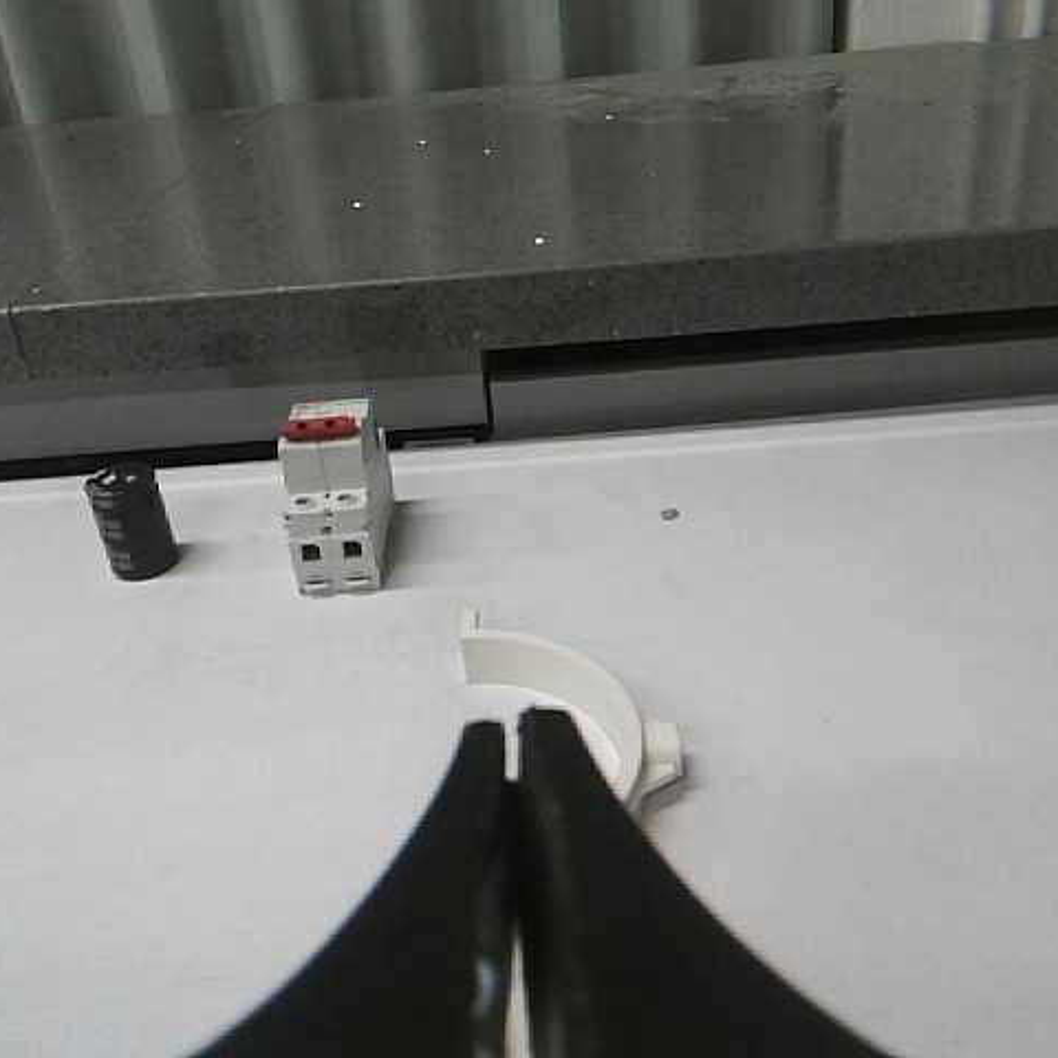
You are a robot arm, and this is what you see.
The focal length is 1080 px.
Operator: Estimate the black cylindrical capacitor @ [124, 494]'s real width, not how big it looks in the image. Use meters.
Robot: roughly 0.028 m
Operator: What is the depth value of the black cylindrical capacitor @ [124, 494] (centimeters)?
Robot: roughly 47.7 cm
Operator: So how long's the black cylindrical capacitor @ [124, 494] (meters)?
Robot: roughly 0.052 m
